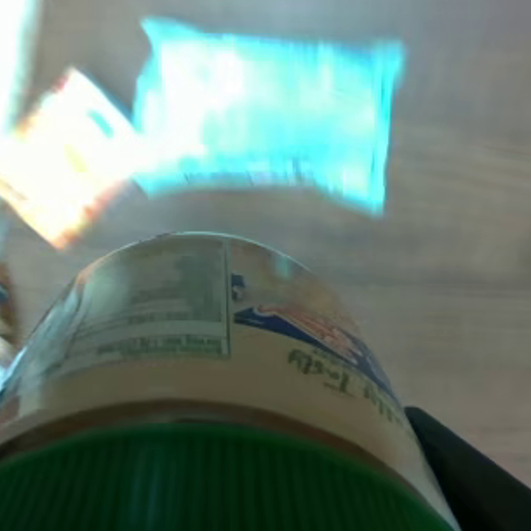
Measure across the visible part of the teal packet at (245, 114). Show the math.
True span ≈ 13.5 cm
Opposite edges: (134, 104), (389, 128)
Apparent span = √((389 - 134)² + (128 - 104)²) = 256 px
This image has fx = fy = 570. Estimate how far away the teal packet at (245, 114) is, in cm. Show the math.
Distance from the camera = focal length × true span / apparent span = 570 × 13.5 / 256 = 30.1 cm
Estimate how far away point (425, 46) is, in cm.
28.8
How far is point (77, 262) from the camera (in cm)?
31.8
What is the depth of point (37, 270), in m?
0.32
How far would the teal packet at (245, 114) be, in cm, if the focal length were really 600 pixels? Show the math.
Distance from the camera = focal length × true span / apparent span = 600 × 13.5 / 256 = 31.6 cm
